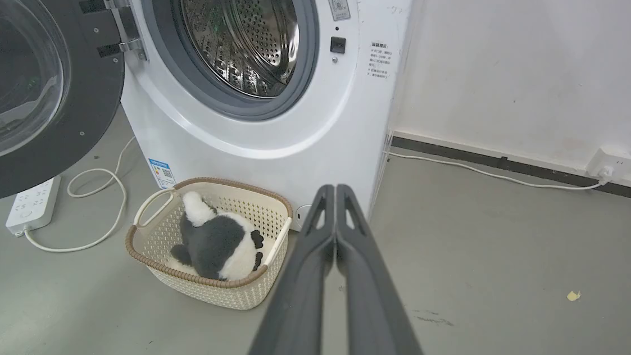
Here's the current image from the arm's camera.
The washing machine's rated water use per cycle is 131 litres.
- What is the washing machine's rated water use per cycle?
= Its rated water use is 131 litres per cycle.
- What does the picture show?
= A gripper points toward a white front-loading washing machine with its door open, with a basket holding a plush toy on the grey floor in front of it.
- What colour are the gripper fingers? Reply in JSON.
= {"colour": "grey"}
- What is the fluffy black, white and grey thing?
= It looks like a plush toy.
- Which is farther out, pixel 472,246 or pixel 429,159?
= pixel 429,159
